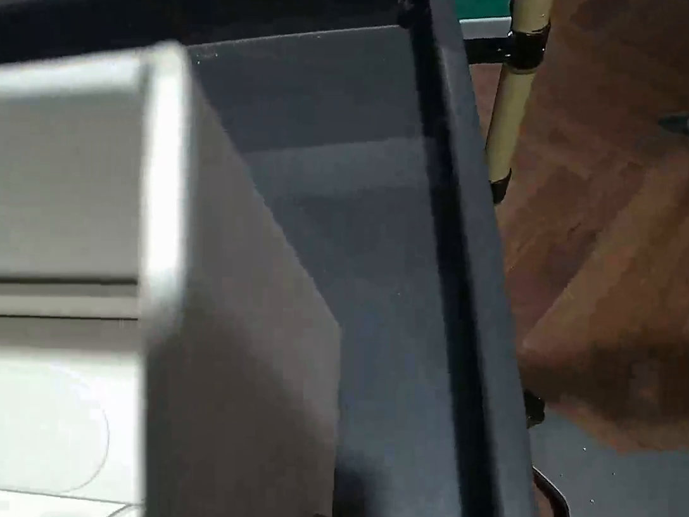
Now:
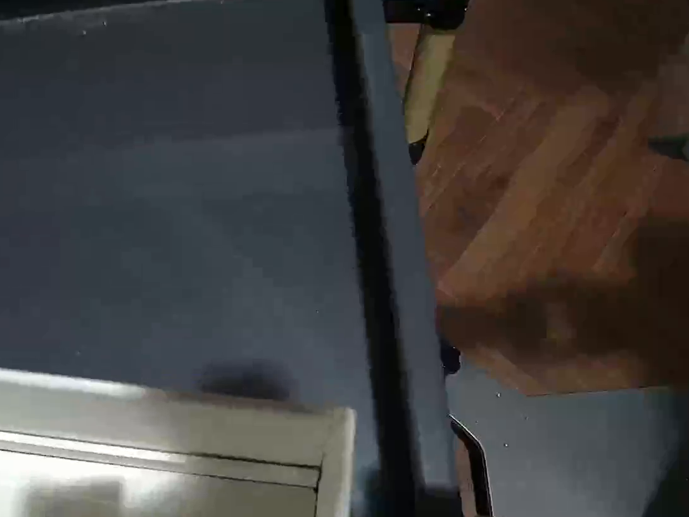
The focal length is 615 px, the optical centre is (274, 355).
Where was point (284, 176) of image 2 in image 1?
[371, 179]
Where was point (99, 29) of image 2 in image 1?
[211, 60]
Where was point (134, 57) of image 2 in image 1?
[241, 83]
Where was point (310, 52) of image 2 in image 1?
[397, 77]
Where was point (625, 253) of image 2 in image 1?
out of view
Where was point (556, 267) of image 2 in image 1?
[648, 323]
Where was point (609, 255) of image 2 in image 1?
out of view
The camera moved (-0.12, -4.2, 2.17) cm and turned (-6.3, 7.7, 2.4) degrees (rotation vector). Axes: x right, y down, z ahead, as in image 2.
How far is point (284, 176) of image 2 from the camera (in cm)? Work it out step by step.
In image 1: (371, 179)
Lens distortion: small
Corrected for the turn = (371, 179) rotated by (6.3, -7.7, -2.4) degrees = (281, 103)
Disparity in y = 103 − 176 = -73 px
Pixels from centre = 103 − 355 = -252 px
Depth = (focal length × move down − pixels from centre × move ahead) / disparity = (615 × (-4.2) − (-252) × 2.17) / (-73) = (-2583 − (-546.84)) / (-73) = -2036.16 / (-73) = 27.9 cm
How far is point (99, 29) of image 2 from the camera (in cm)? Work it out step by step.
In image 1: (211, 60)
Lens distortion: too large to triangulate
Depth ≈ 31.5 cm
